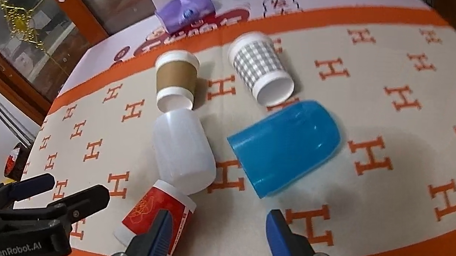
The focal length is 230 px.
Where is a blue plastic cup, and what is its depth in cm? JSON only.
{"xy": [296, 139], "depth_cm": 20.1}
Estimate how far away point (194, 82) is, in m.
0.338
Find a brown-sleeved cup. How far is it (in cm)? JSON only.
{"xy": [177, 67], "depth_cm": 31.6}
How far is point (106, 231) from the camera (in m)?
0.288
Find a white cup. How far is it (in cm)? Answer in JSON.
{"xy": [186, 161], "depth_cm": 23.5}
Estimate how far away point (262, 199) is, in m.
0.240
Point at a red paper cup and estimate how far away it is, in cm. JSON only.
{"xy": [163, 195], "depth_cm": 22.1}
